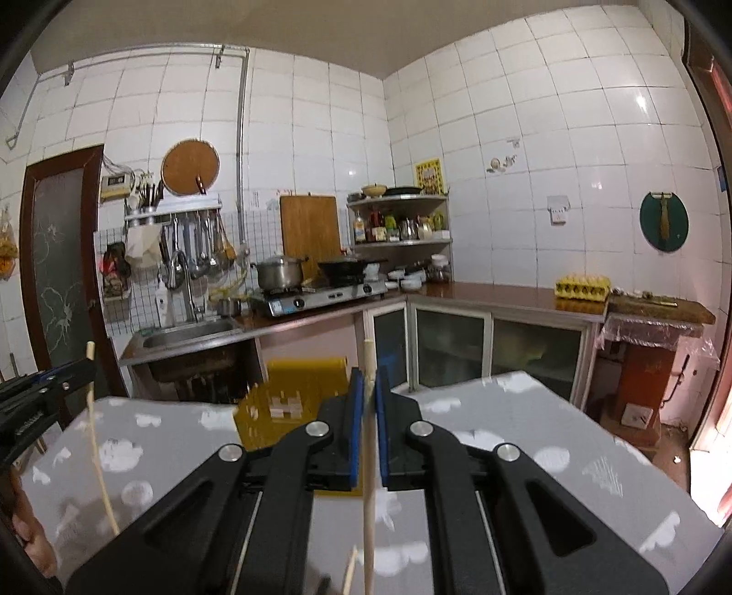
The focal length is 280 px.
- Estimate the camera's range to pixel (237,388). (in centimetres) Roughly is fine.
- 143 cm
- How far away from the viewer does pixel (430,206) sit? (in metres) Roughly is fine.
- 2.03 m
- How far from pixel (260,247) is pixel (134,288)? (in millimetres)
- 841 mm
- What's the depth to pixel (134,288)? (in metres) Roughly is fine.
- 1.19 m
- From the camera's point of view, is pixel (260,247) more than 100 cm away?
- yes
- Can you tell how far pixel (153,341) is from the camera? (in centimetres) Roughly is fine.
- 101 cm
